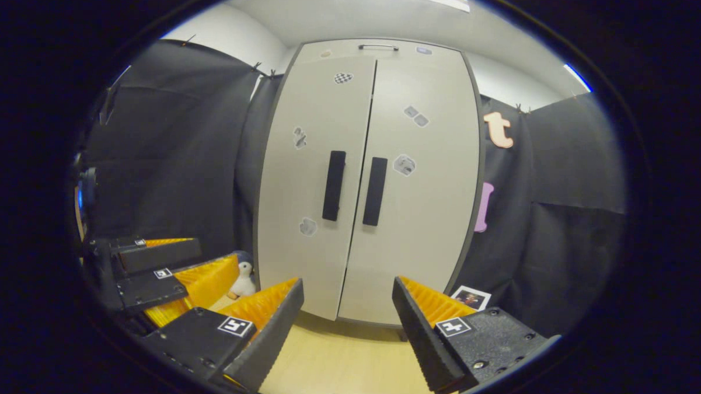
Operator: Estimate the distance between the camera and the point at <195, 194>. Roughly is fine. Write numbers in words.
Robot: seventy-two centimetres
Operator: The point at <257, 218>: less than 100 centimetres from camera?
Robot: yes
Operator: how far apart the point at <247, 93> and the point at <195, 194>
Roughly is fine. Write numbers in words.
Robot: seventy-seven centimetres
